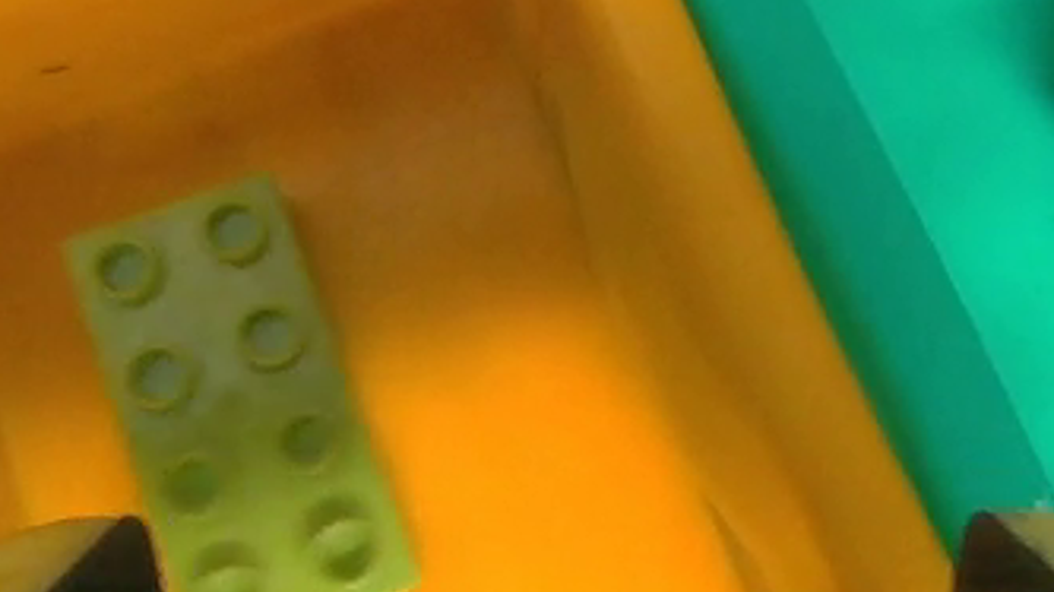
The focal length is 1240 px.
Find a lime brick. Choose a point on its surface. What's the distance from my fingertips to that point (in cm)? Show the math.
Where the fingertips would meet: at (556, 573), depth ≈ 9.4 cm
Lime brick: at (245, 406), depth ≈ 17.4 cm
Forward = object depth − fingertip depth = 17.4 − 9.4 = 8.0 cm
Right of the fingertips ≈ -4.2 cm
Down from the fingertips ≈ 0.6 cm
Total distance = √(forward² + right² + down²) = √(8.0² + (-4.2)² + 0.6²) = 9.1 cm
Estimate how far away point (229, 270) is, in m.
0.18
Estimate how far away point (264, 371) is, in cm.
17.5
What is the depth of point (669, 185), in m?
0.13
